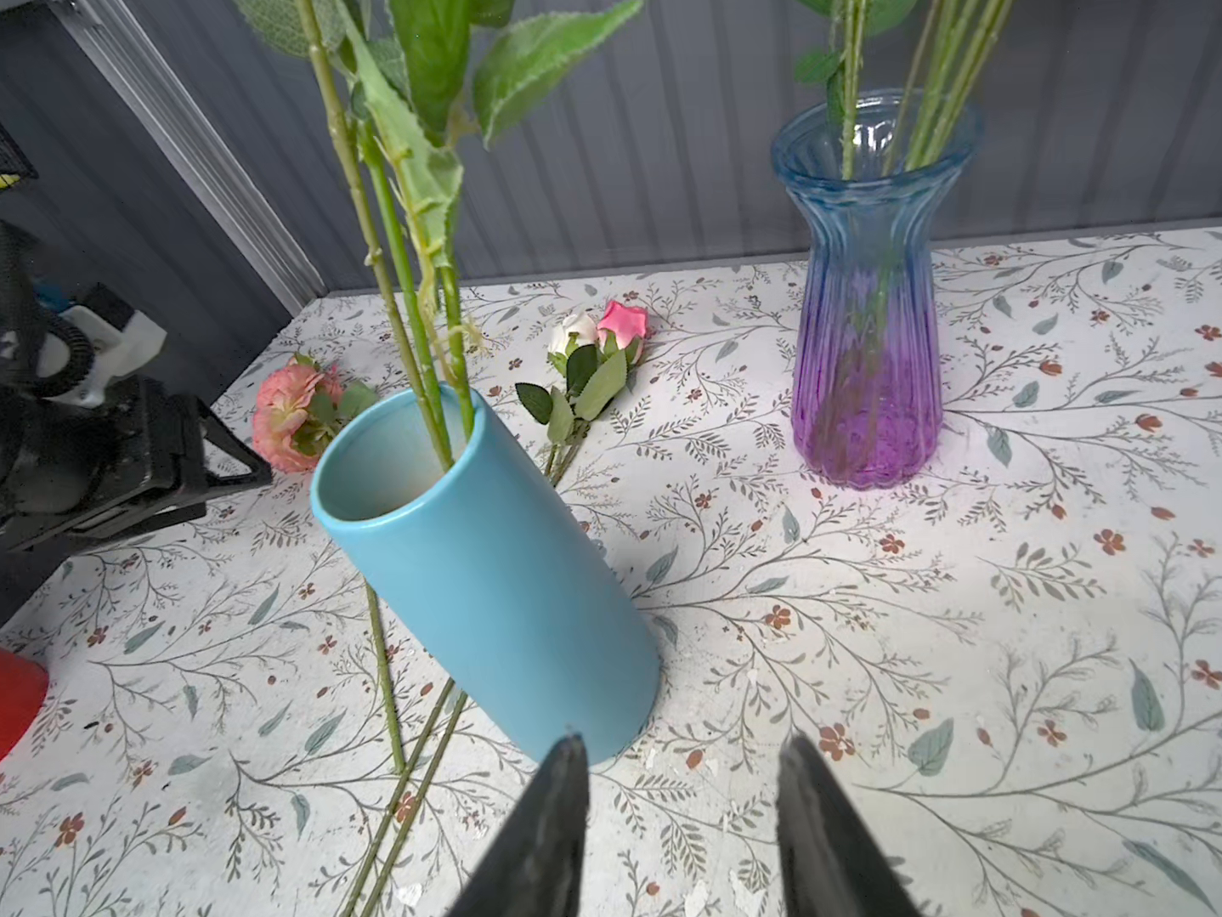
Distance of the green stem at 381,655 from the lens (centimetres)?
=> 41.2 cm
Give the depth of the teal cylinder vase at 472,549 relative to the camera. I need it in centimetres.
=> 21.0 cm
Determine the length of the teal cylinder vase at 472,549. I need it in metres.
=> 0.216 m
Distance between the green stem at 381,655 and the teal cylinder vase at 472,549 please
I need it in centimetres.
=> 26.8 cm
